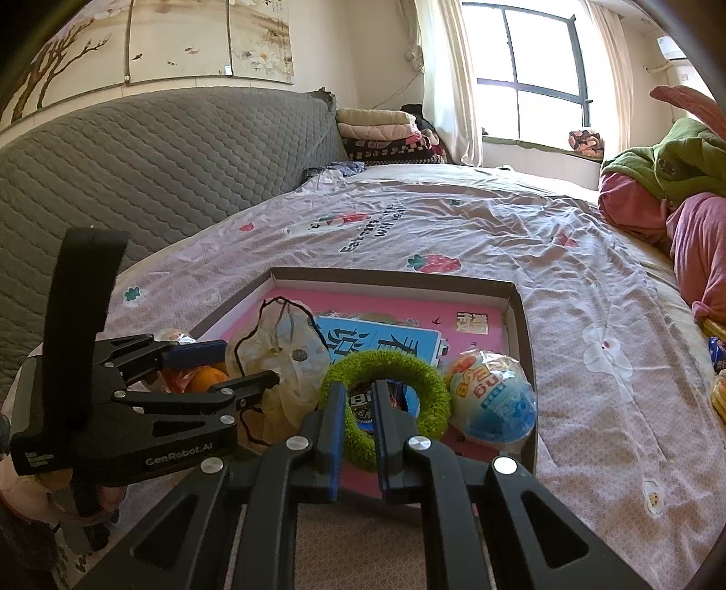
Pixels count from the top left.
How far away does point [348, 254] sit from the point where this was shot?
43.1 centimeters
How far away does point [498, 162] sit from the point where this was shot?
211.1 centimeters
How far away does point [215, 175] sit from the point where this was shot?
79.3 centimeters
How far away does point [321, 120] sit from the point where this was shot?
133.7 centimeters
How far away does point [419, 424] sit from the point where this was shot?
12.7 centimeters
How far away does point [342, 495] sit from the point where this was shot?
12.0 centimeters
